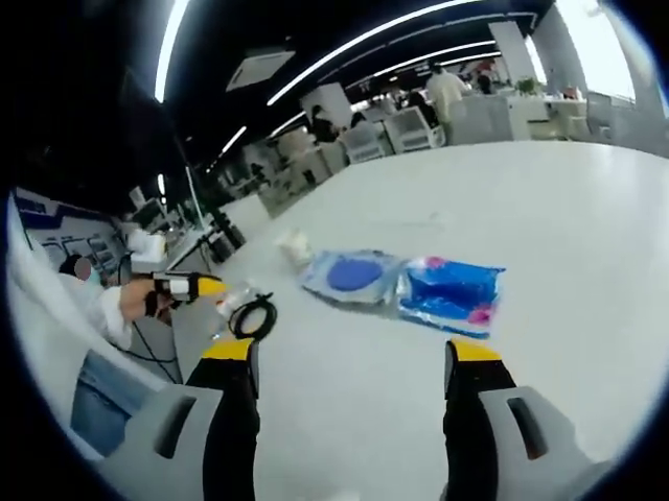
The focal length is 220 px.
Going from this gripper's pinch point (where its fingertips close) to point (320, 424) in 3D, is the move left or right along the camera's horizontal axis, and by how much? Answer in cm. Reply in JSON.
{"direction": "left", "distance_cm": 4.1}

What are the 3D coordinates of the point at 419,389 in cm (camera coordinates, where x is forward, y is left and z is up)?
(18.5, -7.6, -15.1)

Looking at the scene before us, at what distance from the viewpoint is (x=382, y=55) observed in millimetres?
3972

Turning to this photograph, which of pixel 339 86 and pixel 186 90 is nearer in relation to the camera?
pixel 186 90

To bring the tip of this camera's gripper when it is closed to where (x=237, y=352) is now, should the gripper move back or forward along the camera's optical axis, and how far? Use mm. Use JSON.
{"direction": "back", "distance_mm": 39}

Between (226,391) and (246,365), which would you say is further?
(246,365)

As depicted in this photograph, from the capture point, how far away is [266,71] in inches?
100.77

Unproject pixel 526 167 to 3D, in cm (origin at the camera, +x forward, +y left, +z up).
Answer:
(43.4, -49.8, 21.4)

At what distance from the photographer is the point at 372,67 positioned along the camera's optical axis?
421.9cm

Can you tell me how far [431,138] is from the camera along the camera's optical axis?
2222 mm

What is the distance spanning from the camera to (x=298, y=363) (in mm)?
275

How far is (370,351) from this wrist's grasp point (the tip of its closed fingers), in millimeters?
149

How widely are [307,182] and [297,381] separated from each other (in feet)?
16.275

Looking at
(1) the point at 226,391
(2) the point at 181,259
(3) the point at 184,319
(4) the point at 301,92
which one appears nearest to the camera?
(1) the point at 226,391

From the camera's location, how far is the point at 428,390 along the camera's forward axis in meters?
0.180

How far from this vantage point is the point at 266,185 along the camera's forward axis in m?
5.084

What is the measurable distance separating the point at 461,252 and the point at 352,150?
3.001 metres

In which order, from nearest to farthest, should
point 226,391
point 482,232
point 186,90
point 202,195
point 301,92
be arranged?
1. point 226,391
2. point 482,232
3. point 202,195
4. point 186,90
5. point 301,92

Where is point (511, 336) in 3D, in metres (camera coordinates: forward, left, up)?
(0.178, -0.182, -0.101)

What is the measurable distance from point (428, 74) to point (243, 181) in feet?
15.013

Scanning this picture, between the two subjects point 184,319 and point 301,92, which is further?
point 301,92

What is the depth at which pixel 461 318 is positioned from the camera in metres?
0.229

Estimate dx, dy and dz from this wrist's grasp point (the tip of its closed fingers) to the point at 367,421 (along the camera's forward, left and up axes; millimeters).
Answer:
(48, -10, -129)

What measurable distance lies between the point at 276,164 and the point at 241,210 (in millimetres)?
3415

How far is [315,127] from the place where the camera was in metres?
3.424

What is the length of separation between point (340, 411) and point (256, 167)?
554.5 centimetres

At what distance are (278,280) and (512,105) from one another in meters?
3.362
